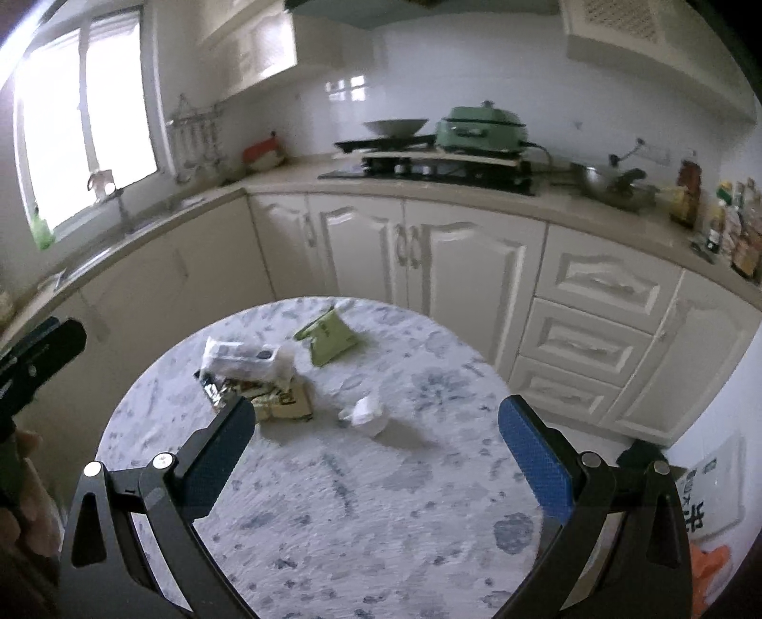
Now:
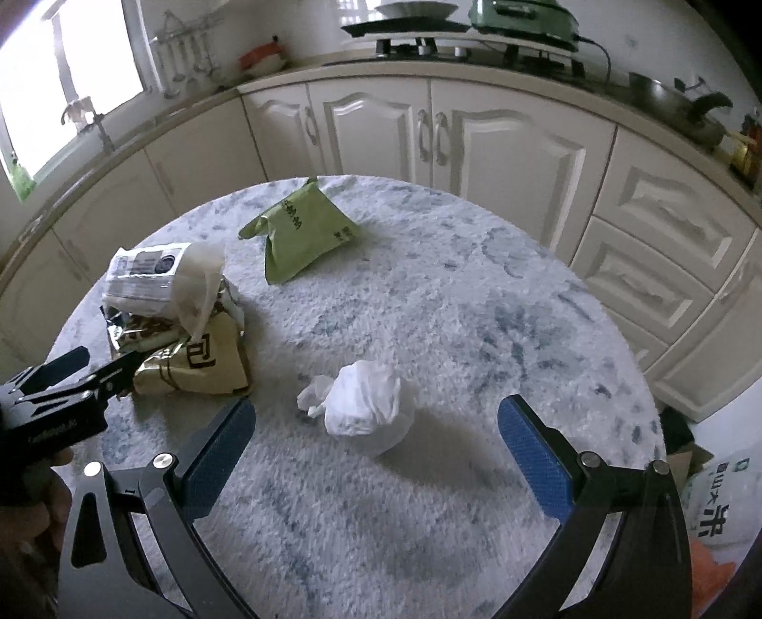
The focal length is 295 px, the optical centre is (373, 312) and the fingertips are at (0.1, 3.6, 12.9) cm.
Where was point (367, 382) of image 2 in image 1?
[369, 403]
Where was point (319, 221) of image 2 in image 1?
[338, 332]
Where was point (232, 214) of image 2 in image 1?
[276, 320]
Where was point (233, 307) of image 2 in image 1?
[298, 377]
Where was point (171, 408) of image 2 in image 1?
[266, 428]
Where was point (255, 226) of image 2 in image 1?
[302, 334]
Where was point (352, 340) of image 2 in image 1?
[360, 392]
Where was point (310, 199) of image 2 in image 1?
[333, 320]
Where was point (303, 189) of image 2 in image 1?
[329, 313]
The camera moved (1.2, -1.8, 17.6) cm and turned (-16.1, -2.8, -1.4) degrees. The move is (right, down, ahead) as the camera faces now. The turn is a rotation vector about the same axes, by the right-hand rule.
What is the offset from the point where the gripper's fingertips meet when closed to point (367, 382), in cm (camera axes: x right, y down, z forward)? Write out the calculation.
Same point in image 1: (369, 403)
Lens distortion: too large to triangulate
Depth by eye ≈ 10.8 cm
Right of the camera = (x - centre x) × depth / focal length = (367 - 373) × 10.8 / 295 = -0.2 cm
Down from the camera = (y - centre y) × depth / focal length = (382 - 312) × 10.8 / 295 = 2.6 cm
From the fingertips = (right, down, depth) - fingertips = (-0.2, 2.6, 10.8) - (0.1, 3.6, 12.9) = (-0.3, -1.0, -2.1) cm
Would the fingertips close on that exact spot? maybe
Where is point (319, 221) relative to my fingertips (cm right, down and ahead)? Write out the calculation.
Same point in image 1: (338, 332)
Lens distortion: too large to triangulate
Depth by eye ≈ 19.0 cm
Right of the camera ≈ -3.7 cm
Down from the camera ≈ -6.2 cm
From the fingertips = (right, down, depth) - fingertips = (-3.7, -6.2, 19.0) - (0.1, 3.6, 12.9) = (-3.8, -9.8, 6.1) cm
Would the fingertips close on that exact spot? no
